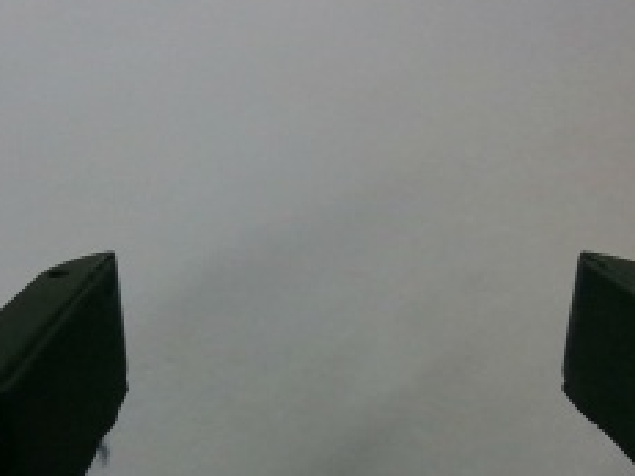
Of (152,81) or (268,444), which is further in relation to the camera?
(152,81)

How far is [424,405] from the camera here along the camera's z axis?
15.5cm

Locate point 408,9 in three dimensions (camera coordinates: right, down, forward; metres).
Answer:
(0.038, -0.095, 0.252)

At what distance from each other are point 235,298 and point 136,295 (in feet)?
0.104

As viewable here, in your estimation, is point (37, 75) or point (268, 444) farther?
point (37, 75)

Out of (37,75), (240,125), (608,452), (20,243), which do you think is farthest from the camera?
(37,75)

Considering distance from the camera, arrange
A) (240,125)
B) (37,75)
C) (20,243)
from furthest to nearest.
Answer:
(37,75) → (240,125) → (20,243)

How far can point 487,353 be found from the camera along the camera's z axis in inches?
6.35

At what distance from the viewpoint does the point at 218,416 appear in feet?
0.519

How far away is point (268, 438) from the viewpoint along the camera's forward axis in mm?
153

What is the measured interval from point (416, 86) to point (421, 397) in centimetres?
11.9

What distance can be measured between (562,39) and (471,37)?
0.111 ft

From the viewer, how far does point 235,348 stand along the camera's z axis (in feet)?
0.556

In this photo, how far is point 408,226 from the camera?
188 mm

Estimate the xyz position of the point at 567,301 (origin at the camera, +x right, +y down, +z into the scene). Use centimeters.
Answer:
(7.0, 1.8, 16.8)

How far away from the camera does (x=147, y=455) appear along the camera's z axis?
0.505 feet

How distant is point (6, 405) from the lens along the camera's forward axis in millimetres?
65

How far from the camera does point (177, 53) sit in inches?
9.87

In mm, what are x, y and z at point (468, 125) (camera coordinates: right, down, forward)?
(53, -39, 210)

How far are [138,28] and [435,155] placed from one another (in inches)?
5.88

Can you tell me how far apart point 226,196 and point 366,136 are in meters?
0.054

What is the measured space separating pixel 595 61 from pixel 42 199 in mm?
208

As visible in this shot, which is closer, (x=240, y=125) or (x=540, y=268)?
(x=540, y=268)
